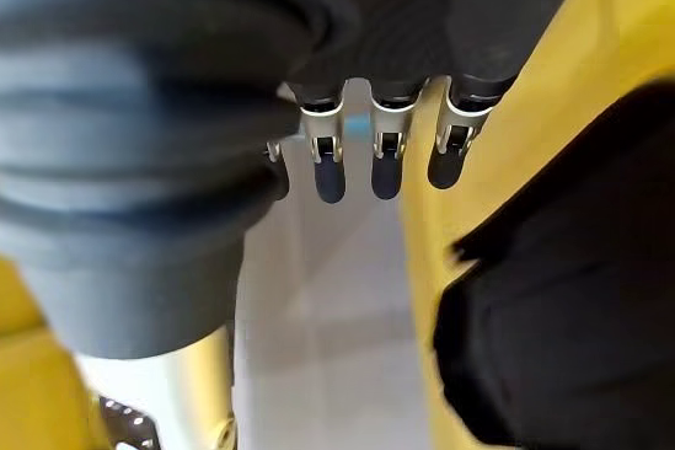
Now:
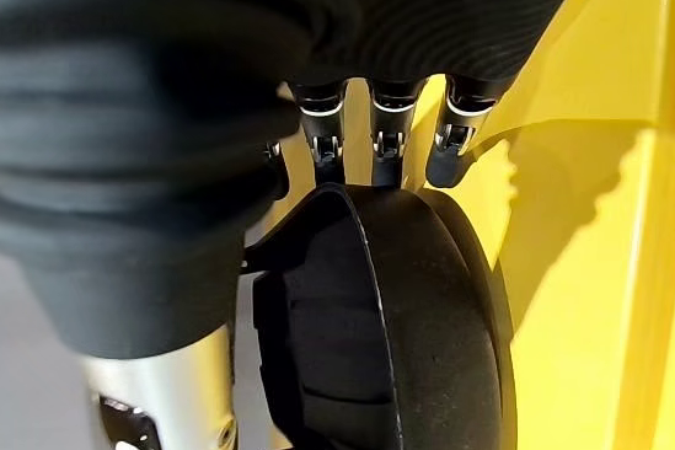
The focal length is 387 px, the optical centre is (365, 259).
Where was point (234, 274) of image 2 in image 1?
on the gripper
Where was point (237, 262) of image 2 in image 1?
on the gripper
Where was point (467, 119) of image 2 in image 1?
on the gripper
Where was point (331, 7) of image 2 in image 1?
on the gripper
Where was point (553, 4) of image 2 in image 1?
on the gripper
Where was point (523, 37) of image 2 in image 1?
on the gripper
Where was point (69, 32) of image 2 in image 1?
on the gripper
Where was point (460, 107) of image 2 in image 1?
on the gripper
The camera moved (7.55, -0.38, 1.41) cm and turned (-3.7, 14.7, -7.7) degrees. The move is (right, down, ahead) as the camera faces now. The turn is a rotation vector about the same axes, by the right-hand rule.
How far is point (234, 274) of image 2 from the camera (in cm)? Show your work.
In image 1: it moves with the camera, so can't triangulate
Depth by eye ≈ 6.8 cm
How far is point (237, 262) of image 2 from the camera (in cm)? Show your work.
In image 1: it moves with the camera, so can't triangulate
Depth by eye ≈ 6.7 cm
